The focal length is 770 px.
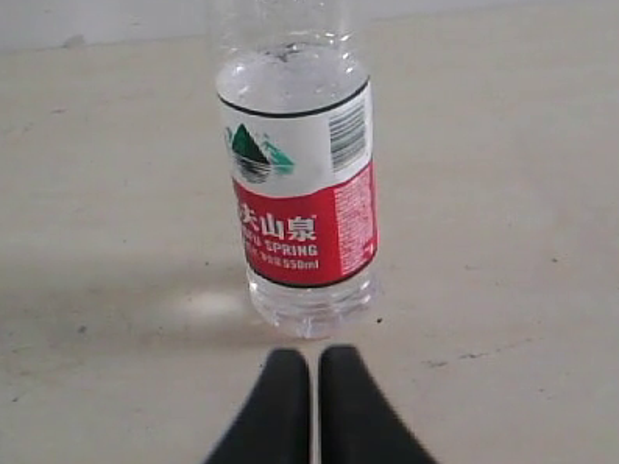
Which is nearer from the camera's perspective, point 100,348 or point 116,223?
point 100,348

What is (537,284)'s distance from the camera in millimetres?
384

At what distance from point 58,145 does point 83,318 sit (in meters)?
0.19

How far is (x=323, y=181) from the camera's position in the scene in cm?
31.0

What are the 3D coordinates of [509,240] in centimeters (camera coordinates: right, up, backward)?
(10.7, -0.5, -41.3)

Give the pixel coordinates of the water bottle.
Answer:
(295, 117)

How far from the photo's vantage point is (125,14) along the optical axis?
0.66m

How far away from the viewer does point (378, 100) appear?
21.66 inches

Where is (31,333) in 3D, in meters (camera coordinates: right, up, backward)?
(-0.139, -0.051, -0.392)

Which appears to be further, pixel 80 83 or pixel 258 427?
pixel 80 83

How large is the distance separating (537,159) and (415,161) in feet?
0.24

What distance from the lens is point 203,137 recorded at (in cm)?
53.2

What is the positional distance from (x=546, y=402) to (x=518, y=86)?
28.5cm

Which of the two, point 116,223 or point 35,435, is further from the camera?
point 116,223

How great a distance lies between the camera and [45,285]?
42.2 cm

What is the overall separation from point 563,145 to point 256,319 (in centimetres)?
23.2

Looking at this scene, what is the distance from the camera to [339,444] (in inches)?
3.49

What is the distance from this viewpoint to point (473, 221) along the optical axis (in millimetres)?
428
